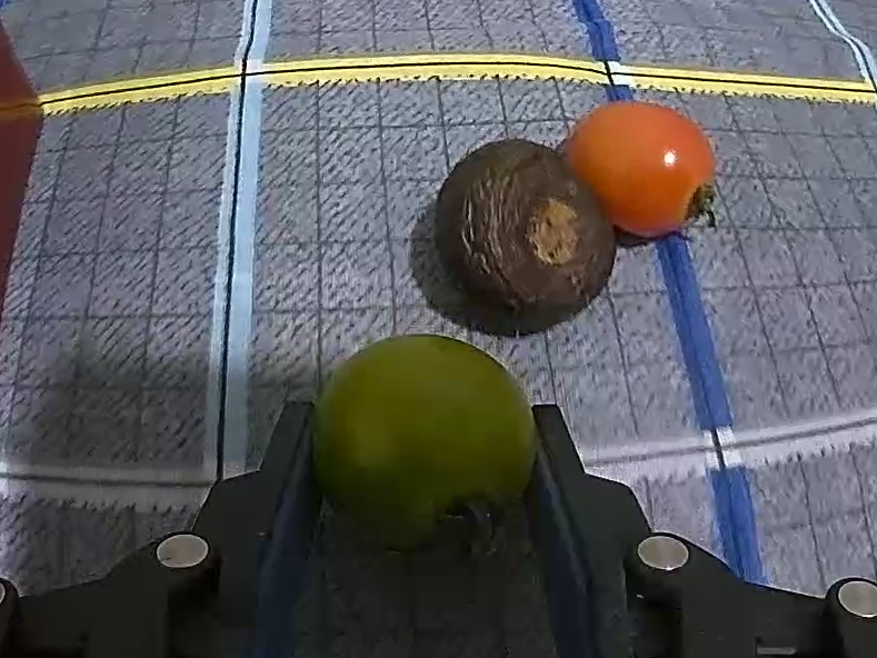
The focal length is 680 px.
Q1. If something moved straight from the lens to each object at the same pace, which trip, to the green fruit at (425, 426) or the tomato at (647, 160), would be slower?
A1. the tomato

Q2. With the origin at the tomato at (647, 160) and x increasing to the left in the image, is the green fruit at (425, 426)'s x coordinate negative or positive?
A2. positive

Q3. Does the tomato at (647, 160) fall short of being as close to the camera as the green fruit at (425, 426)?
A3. yes

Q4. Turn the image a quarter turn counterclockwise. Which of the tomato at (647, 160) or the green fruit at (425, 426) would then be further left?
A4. the tomato

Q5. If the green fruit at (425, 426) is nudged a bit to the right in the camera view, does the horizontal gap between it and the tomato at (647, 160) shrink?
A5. yes

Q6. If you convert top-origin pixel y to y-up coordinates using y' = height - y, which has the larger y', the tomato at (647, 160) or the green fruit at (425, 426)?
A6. the tomato

